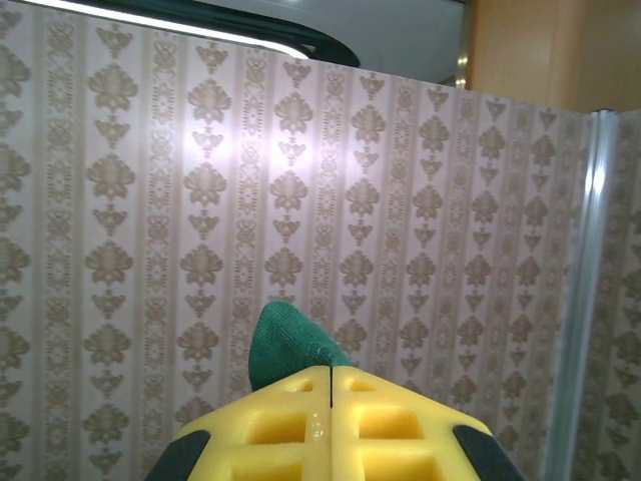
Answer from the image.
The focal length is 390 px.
- What distance separates the spot at 353,409 from the camera?
- About 0.069 m.
- Which one is closer to the lens, the spot at 580,308 or the spot at 144,460, in this image?
- The spot at 144,460.
- how far is it the spot at 58,228 to the spot at 69,328
- About 0.157 m.
- How far does the spot at 434,141 lie from the point of view of this shot?
- About 0.770 m.
